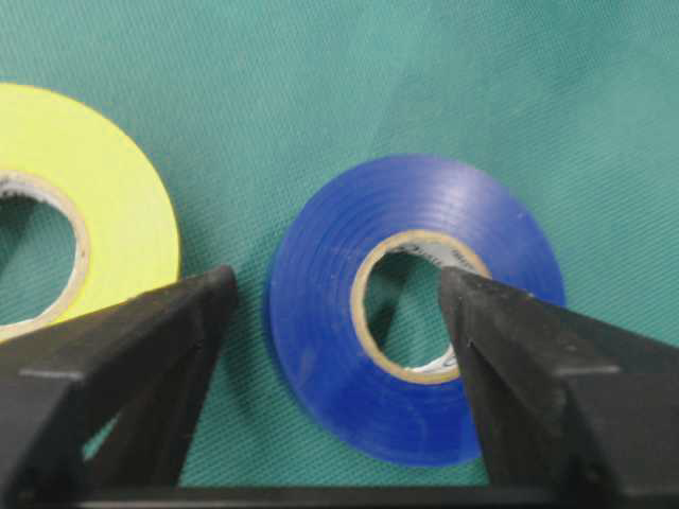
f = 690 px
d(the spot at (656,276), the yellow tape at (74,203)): 0.16 m.
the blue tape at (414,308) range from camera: 0.18 m.
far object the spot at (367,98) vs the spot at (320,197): The spot at (367,98).
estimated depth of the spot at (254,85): 0.18 m.
